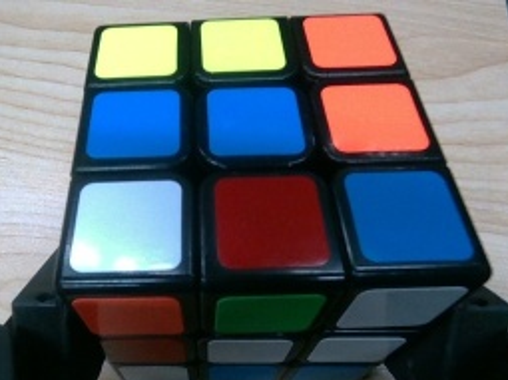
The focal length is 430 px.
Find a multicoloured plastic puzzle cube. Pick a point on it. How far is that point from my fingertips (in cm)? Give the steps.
Where the fingertips would meet: at (228, 263), depth ≈ 11.2 cm
Multicoloured plastic puzzle cube: at (265, 190), depth ≈ 6.0 cm
Forward = object depth - fingertip depth = 6.0 - 11.2 = -5.2 cm
Right of the fingertips ≈ 0.1 cm
Down from the fingertips ≈ -1.3 cm
Straight-line distance = √(forward² + right² + down²) = √((-5.2)² + 0.1² + (-1.3)²) = 5.4 cm
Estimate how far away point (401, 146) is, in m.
0.06
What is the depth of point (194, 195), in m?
0.06
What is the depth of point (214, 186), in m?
0.06
